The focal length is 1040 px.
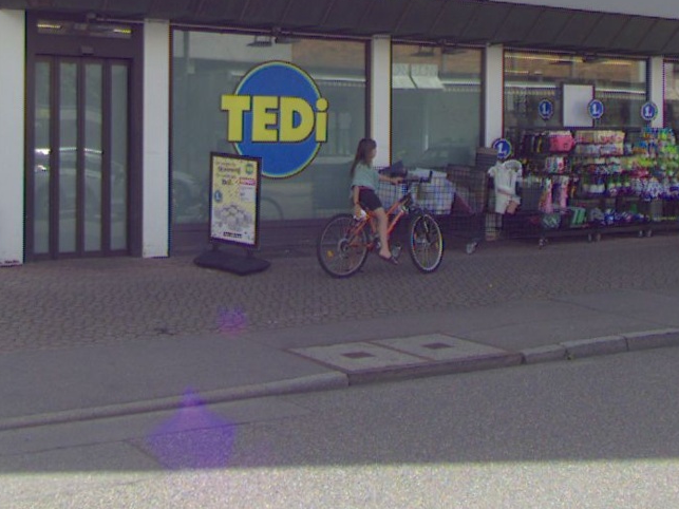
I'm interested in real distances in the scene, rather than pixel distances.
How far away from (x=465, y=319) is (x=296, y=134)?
408 centimetres

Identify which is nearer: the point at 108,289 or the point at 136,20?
the point at 108,289

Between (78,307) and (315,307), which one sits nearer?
(78,307)

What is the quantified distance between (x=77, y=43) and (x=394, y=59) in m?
4.33

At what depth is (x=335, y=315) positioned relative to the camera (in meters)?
9.05

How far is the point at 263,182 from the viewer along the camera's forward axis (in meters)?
12.3

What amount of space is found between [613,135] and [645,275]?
371cm

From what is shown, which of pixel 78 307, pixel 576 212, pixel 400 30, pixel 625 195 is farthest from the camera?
pixel 625 195

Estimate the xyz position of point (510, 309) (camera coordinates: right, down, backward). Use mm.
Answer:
(1465, 449, -9378)

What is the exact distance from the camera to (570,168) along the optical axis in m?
14.6

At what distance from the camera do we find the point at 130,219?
1123 cm

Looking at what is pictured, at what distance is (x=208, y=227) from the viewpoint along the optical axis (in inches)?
435

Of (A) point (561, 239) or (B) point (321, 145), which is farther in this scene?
(A) point (561, 239)

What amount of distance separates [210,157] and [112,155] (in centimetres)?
113

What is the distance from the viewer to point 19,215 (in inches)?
413

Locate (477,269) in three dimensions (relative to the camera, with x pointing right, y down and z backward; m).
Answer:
(1.44, 0.13, -11.28)

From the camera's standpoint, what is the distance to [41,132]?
10.6m

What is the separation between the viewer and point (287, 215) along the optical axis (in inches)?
490

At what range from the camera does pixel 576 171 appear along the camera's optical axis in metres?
14.7

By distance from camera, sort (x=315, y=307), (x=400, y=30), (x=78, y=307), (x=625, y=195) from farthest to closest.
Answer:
(x=625, y=195)
(x=400, y=30)
(x=315, y=307)
(x=78, y=307)

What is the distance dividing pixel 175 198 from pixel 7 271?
236 cm

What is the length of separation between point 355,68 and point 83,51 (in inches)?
141

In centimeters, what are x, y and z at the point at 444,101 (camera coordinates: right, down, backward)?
(136, -194, -1378)
